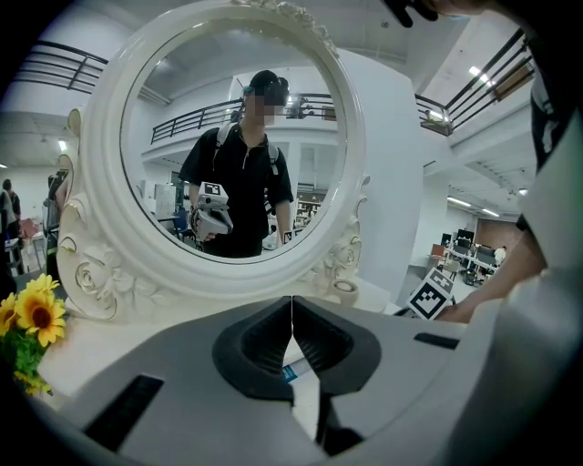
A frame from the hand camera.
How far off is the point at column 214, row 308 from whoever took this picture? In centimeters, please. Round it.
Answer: ~20 cm
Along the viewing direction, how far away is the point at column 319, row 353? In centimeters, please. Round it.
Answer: ~7 cm
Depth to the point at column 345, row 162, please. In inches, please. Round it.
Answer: ~12 in
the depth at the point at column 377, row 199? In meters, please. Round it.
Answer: ~0.59 m
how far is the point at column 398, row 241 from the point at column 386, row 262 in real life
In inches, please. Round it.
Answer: ~5 in
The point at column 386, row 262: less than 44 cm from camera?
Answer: nope
